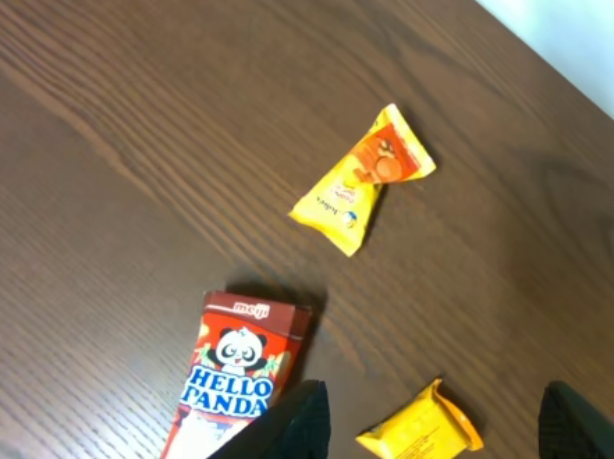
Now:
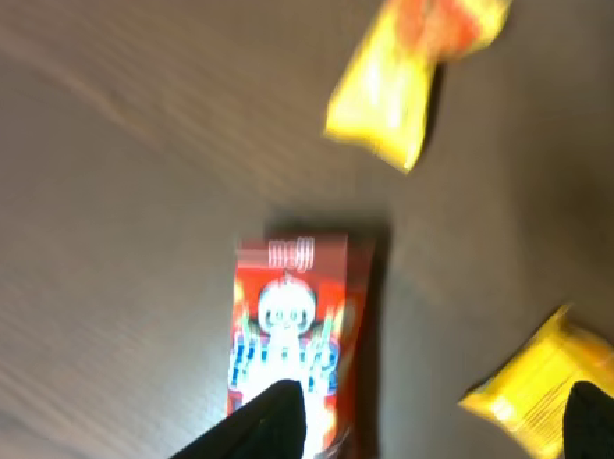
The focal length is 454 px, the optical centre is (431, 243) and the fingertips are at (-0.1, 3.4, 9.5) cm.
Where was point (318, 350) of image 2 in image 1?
[258, 381]
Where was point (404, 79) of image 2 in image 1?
[359, 192]
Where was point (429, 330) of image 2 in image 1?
[342, 379]
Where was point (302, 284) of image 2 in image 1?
[256, 330]
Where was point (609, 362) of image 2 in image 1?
[464, 422]
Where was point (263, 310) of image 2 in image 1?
[221, 345]
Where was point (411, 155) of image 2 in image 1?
[353, 245]
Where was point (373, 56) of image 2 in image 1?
[341, 171]
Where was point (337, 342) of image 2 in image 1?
[274, 378]
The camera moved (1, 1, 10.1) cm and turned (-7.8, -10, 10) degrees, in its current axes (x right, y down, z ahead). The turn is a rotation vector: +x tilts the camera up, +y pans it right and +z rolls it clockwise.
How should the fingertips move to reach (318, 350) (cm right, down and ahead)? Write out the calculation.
Same point in image 1: (258, 381)
Lens distortion: small
Corrected for the turn = (258, 381) rotated by (7.8, 10, -10) degrees = (367, 330)
Shift in x = 367 − 318 = 49 px
Pixels from centre = 367 − 431 = -64 px
Depth = (focal length × move right − pixels from centre × move ahead) / shift = (454 × 1 − (-64) × 10.1) / 49 = (454 − (-646.4)) / 49 = 1100.4 / 49 = 22.5 cm
Right of the camera = (x − centre x) × depth / focal length = (318 − 431) × 22.5 / 454 = -5.6 cm
Down from the camera = (y − centre y) × depth / focal length = (350 − 243) × 22.5 / 454 = 5.3 cm
From the fingertips = (right, down, depth) − fingertips = (-5.6, 5.3, 22.5) − (-0.1, 3.4, 9.5) = (-5.5, 1.9, 13.0) cm
Between the fingers? no
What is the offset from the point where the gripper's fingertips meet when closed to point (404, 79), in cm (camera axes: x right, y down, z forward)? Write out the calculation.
Same point in image 1: (359, 192)
Lens distortion: small
Corrected for the turn = (359, 192) rotated by (7.8, 10, -10) degrees = (425, 136)
Shift in y = 136 − 79 = 57 px
Pixels from centre = 136 − 243 = -107 px
Depth = (focal length × move down − pixels from centre × move ahead) / shift = (454 × 1 − (-107) × 10.1) / 57 = (454 − (-1080.7)) / 57 = 1534.7 / 57 = 26.9 cm
Right of the camera = (x − centre x) × depth / focal length = (404 − 431) × 26.9 / 454 = -1.6 cm
Down from the camera = (y − centre y) × depth / focal length = (79 − 243) × 26.9 / 454 = -9.7 cm
From the fingertips = (right, down, depth) − fingertips = (-1.6, -9.7, 26.9) − (-0.1, 3.4, 9.5) = (-1.5, -13.1, 17.4) cm
Between the fingers? no
